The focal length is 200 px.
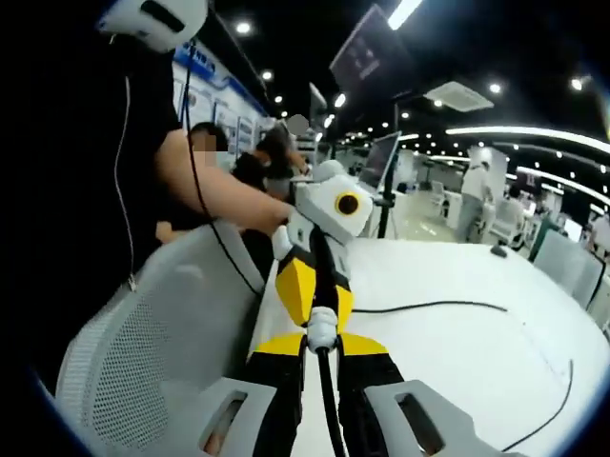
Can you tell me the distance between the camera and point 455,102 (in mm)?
2139

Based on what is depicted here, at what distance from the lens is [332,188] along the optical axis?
0.217 m

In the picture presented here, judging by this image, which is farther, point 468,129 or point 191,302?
point 468,129

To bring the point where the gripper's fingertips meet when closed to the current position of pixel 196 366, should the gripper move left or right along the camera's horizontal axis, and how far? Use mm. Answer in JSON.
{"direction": "left", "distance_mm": 146}

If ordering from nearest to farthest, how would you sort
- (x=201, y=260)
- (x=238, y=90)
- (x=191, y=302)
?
(x=191, y=302) < (x=201, y=260) < (x=238, y=90)

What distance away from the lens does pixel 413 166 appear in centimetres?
486.2

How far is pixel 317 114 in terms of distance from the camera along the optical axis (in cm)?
136.4

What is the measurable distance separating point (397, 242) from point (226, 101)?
3000mm

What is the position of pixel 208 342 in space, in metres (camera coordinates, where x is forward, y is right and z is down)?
(0.210, -0.138, 0.140)

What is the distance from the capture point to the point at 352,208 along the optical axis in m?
0.226

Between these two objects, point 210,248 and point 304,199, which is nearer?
point 304,199

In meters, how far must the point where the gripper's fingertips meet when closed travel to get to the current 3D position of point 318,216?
0.132

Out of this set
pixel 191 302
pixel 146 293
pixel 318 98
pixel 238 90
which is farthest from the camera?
pixel 238 90

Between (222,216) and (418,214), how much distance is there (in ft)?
15.959

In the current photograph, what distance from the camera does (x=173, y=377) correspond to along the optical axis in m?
0.141

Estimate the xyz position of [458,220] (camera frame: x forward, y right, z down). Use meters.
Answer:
(3.044, 2.721, -0.281)

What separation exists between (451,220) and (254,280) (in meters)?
4.295

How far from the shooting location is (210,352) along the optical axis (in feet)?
0.669

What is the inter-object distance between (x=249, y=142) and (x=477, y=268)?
3.995 metres

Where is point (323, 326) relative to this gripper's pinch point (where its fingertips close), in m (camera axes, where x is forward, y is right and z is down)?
(-0.014, 0.002, -0.008)

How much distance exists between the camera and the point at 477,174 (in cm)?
258.8

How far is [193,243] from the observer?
0.259 m

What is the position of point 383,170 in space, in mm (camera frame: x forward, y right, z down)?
(644, 244, -225)

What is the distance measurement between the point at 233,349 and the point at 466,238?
4035 mm

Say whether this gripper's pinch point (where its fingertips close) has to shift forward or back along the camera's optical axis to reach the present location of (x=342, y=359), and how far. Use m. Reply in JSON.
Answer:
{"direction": "back", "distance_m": 0.046}

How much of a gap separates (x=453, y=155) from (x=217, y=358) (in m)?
6.560

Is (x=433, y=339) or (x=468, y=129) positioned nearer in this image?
(x=433, y=339)
